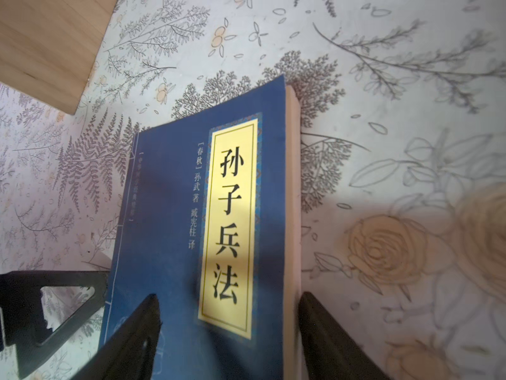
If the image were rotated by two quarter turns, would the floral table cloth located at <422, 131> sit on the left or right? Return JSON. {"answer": "left"}
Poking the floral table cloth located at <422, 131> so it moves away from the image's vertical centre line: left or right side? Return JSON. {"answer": "left"}
